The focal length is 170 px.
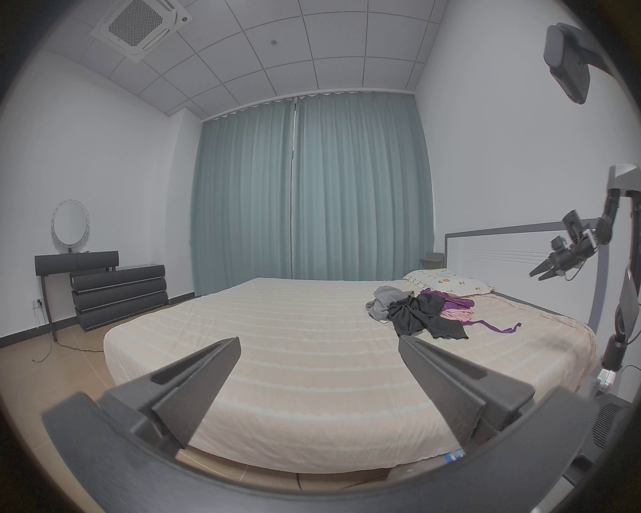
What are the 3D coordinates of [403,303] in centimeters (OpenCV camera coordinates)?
(40.4, 22.5, 76.8)

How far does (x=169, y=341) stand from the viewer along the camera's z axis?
45.3 cm

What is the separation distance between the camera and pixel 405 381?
1.123 feet

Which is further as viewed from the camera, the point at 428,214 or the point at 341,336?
the point at 428,214

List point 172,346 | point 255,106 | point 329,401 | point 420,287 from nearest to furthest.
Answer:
1. point 329,401
2. point 172,346
3. point 420,287
4. point 255,106

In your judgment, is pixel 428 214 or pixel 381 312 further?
pixel 428 214

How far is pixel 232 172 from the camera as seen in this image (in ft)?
6.85

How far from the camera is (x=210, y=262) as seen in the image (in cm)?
222.2

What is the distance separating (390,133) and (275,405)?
255.9 centimetres

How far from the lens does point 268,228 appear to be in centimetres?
205.2

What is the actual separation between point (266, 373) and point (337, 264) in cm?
162.6

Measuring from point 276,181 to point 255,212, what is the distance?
1.543 ft

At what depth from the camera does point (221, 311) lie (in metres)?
0.80

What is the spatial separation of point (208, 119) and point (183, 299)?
2.90 meters

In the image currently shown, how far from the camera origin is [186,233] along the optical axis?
7.050 feet

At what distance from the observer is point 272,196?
2022 mm

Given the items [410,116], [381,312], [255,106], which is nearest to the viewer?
[381,312]

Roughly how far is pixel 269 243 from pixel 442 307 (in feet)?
6.08

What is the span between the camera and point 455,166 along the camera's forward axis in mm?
1231

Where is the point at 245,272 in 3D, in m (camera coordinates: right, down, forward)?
(-0.955, 0.204, 2.136)

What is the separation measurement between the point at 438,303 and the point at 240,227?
7.231ft

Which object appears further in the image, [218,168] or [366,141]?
[218,168]

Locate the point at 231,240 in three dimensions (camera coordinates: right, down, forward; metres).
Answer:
(-1.173, -0.204, 2.143)
